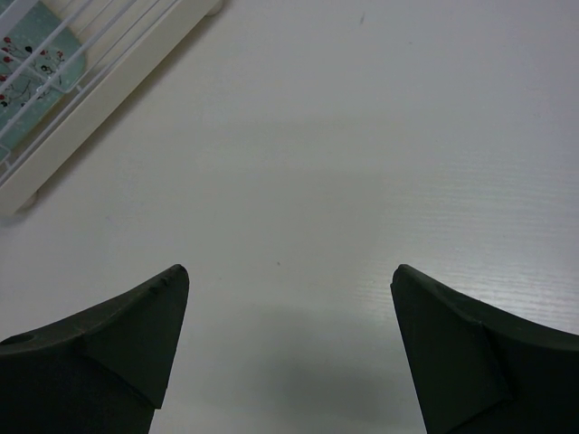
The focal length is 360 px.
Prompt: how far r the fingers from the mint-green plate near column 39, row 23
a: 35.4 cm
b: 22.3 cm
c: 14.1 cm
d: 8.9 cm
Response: a

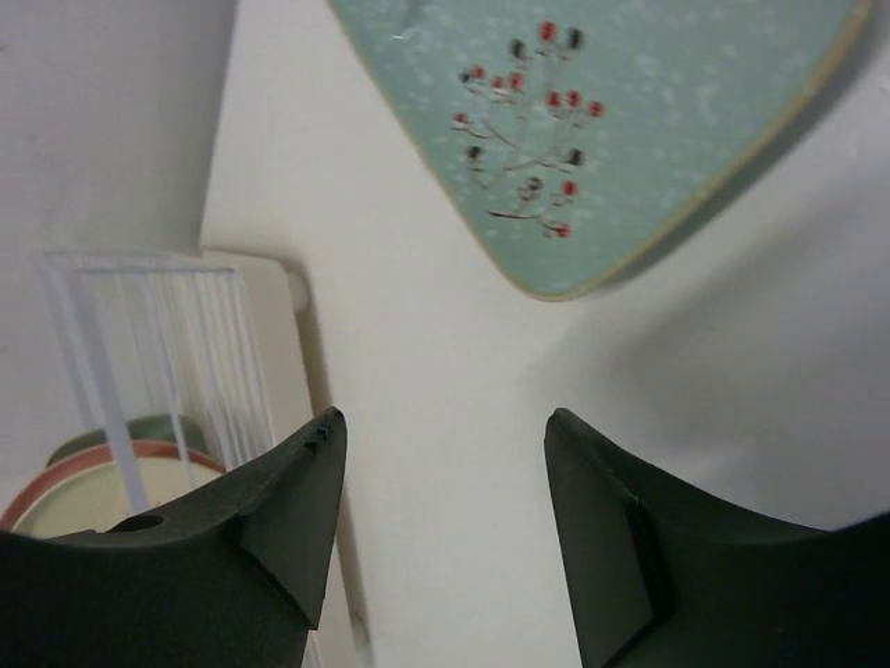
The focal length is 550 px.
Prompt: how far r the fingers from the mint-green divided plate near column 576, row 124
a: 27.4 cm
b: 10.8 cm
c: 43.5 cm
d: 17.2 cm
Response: b

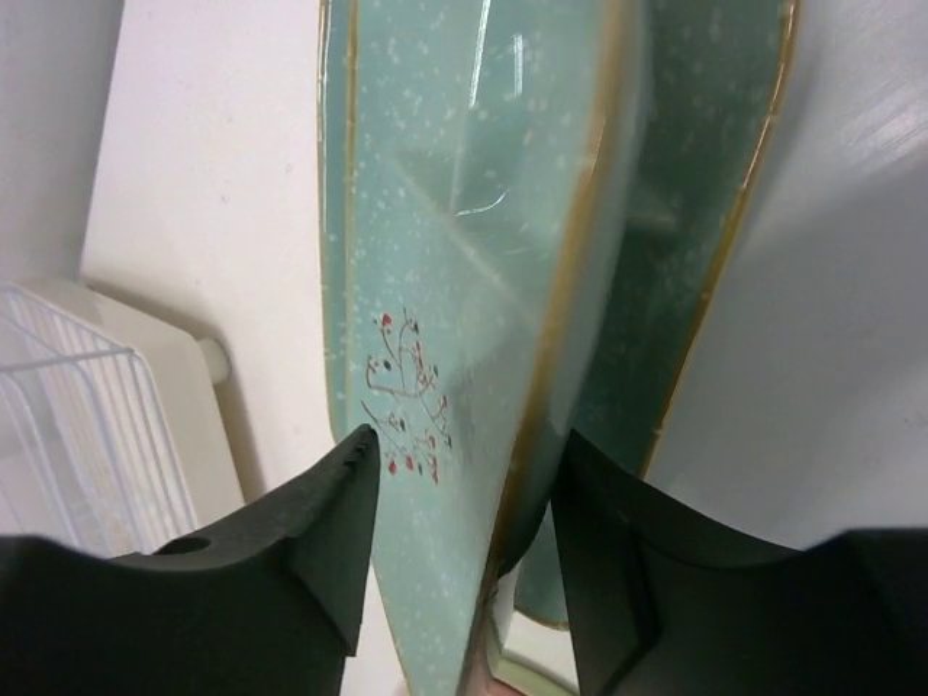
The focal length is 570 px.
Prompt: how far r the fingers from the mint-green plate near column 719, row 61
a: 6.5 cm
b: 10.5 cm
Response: b

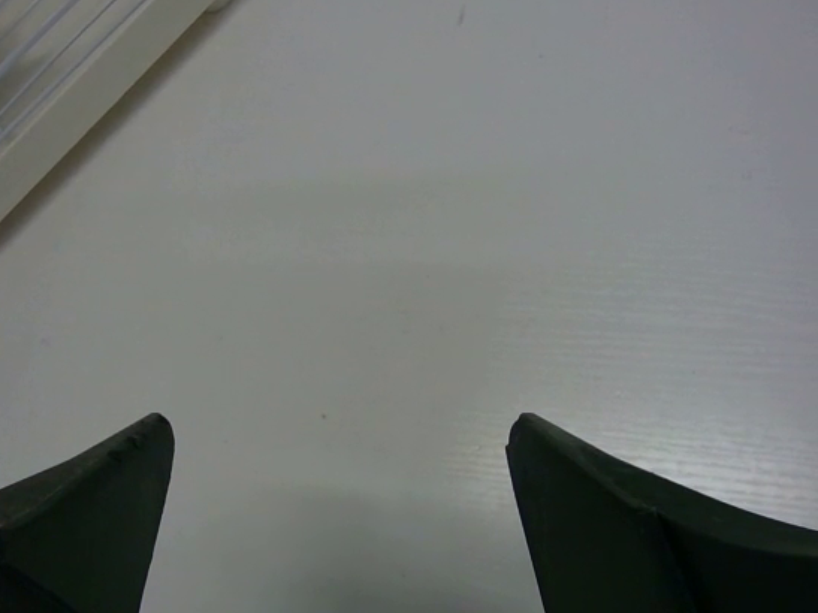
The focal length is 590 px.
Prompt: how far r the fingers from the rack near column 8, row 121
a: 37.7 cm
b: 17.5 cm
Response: a

